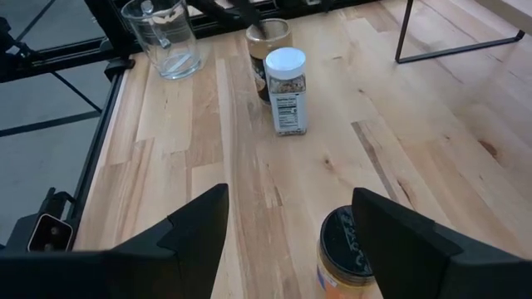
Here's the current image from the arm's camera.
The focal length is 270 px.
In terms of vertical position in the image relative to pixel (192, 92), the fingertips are further down.
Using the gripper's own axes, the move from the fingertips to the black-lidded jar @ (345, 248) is 36 millimetres right, 56 millimetres down and 35 millimetres forward.
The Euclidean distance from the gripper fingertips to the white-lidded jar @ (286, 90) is 217 millimetres.
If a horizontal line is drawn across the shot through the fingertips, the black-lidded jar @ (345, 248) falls below it.
